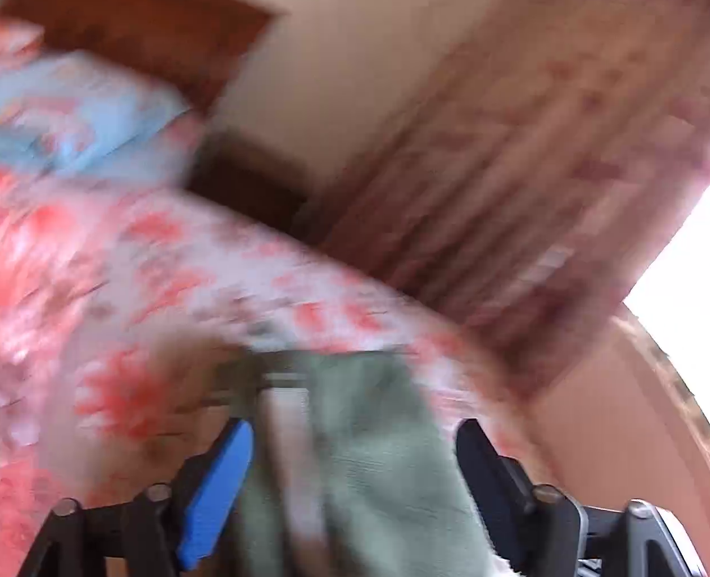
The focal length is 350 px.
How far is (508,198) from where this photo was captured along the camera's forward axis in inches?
32.75

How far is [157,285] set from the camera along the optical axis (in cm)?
28.7

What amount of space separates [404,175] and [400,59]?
27.59 inches

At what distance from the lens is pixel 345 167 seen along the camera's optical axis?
5.504 feet

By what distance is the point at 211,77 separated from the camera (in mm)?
1231

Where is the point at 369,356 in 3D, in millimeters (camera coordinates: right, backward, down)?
(12, -291, 58)

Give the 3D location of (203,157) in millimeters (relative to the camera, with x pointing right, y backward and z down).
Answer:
(-630, -1295, -564)

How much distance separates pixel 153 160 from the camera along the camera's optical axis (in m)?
0.837

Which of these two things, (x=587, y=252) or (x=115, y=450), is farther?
(x=587, y=252)

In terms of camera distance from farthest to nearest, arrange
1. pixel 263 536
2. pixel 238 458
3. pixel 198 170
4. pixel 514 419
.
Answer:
pixel 198 170 > pixel 514 419 > pixel 263 536 > pixel 238 458

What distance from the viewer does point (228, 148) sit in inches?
51.18

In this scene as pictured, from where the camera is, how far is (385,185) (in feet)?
4.434

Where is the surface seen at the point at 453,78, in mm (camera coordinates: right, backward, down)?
(408, -1230, -893)

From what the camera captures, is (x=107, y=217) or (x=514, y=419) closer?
(x=107, y=217)

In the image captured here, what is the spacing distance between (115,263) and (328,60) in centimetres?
153.5

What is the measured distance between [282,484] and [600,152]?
876 mm

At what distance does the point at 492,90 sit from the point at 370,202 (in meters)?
0.661

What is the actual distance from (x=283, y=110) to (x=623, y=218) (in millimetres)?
1480

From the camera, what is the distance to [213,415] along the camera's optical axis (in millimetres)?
188

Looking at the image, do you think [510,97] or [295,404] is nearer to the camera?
[295,404]

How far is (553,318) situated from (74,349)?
0.841m

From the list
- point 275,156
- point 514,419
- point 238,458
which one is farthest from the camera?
point 275,156

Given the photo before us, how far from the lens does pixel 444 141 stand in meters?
1.146
